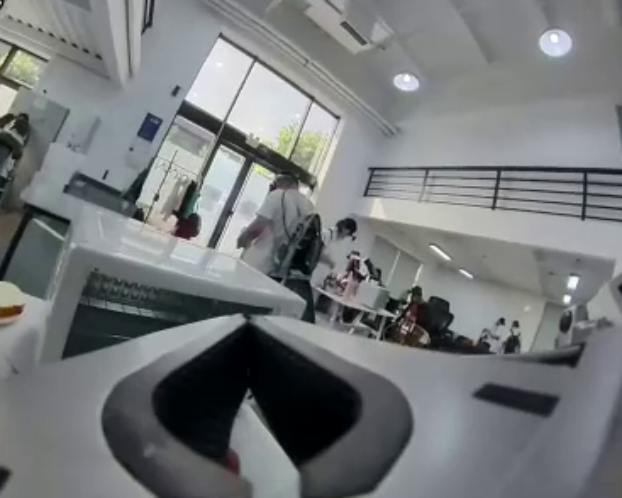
Estimate the distance between the camera and the spot at pixel (190, 94). Answer: 11.9 ft.
Check which of the spot at pixel (94, 161) and the spot at pixel (390, 131) is farther from the camera. Answer: The spot at pixel (390, 131).
Is the spot at pixel (317, 44) nearer to the camera than the spot at pixel (156, 105), or the other way round? Answer: The spot at pixel (156, 105).
